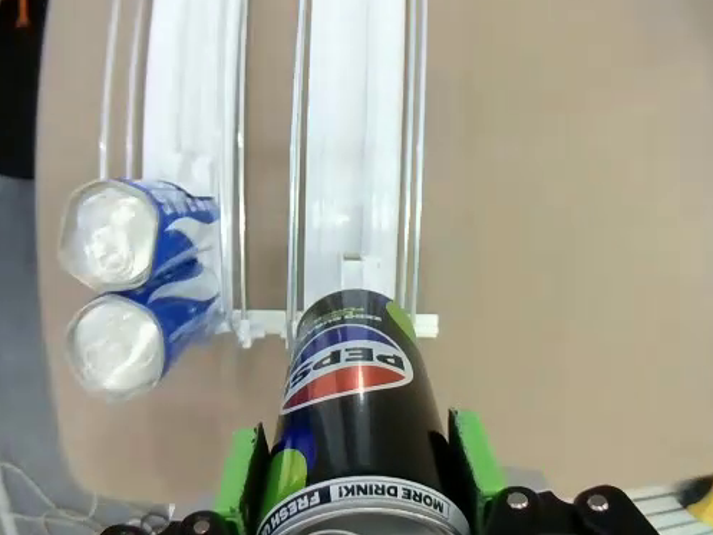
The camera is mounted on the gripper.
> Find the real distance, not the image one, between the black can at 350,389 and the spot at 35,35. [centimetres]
98
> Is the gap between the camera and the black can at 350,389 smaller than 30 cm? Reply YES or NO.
YES
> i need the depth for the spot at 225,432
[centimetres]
38
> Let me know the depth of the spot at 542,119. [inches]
14
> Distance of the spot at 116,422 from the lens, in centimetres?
38
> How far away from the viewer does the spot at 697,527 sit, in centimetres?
59
